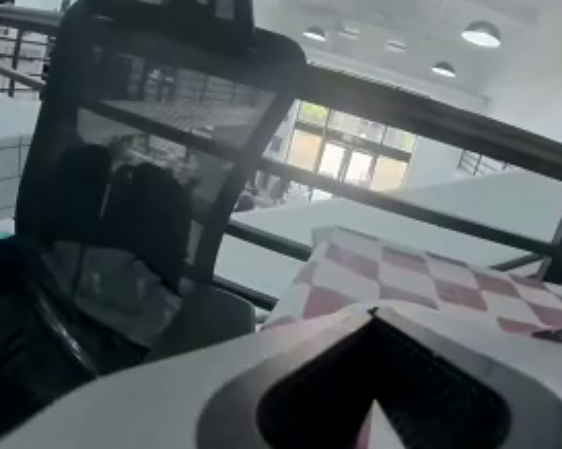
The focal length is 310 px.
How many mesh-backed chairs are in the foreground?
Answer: There is one mesh-backed chair in the foreground.
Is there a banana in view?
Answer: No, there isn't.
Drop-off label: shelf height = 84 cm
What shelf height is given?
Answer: 84 cm
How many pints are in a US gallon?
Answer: 8 pints
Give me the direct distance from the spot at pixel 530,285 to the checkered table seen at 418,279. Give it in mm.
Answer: 273 millimeters
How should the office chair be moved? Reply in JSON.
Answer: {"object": "office chair", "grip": "hold the frame of the backrest", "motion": "push slowly", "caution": "avoid snagging the mesh"}
